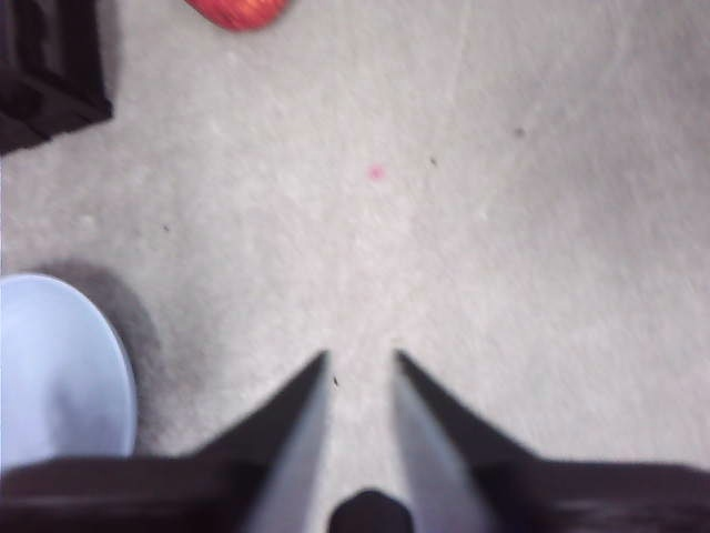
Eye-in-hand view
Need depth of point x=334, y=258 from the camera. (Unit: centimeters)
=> 32.9 centimeters.
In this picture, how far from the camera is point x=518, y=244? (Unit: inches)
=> It's roughly 11.7 inches from the lens.
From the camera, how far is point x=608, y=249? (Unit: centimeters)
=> It's about 28.3 centimeters away.
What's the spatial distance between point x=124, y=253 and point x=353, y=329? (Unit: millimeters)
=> roughly 189 millimeters
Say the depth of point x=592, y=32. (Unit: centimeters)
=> Depth: 29.8 centimeters.
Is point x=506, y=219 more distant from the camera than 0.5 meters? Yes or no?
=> No
